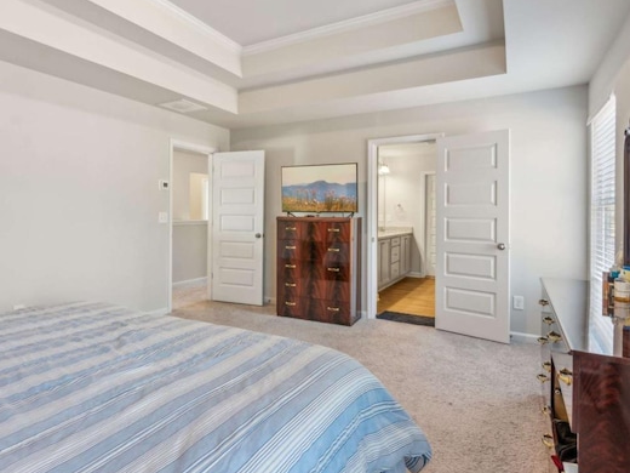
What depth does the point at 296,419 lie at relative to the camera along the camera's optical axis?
1036mm

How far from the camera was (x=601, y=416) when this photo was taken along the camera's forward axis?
3.23 feet

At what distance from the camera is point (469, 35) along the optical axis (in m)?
3.15

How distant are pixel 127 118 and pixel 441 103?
327 centimetres

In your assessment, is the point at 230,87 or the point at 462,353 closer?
the point at 462,353

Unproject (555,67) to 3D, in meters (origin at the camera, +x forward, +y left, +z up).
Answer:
(3.10, -1.86, 1.32)

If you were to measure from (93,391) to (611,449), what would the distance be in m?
1.40

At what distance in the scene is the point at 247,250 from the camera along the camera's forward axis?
16.3 feet

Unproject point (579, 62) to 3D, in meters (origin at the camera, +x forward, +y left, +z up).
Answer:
(2.99, -1.97, 1.30)

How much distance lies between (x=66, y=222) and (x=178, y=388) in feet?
9.40

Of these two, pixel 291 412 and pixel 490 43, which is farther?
pixel 490 43

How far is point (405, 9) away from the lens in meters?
3.13

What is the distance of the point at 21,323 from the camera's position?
71.3 inches

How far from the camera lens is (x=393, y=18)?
3240 millimetres

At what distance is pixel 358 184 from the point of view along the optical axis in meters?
4.52

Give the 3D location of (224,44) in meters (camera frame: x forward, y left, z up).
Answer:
(3.60, 0.87, 1.84)

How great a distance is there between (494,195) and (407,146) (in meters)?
3.18

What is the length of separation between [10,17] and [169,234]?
249 cm

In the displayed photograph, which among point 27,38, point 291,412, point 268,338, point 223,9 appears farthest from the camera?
point 223,9

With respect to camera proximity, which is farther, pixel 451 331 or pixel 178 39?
pixel 451 331

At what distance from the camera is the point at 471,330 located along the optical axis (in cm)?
384

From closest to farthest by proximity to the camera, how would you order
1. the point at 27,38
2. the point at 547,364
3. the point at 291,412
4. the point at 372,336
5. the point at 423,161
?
1. the point at 291,412
2. the point at 547,364
3. the point at 27,38
4. the point at 372,336
5. the point at 423,161

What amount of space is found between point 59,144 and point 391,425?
3452mm
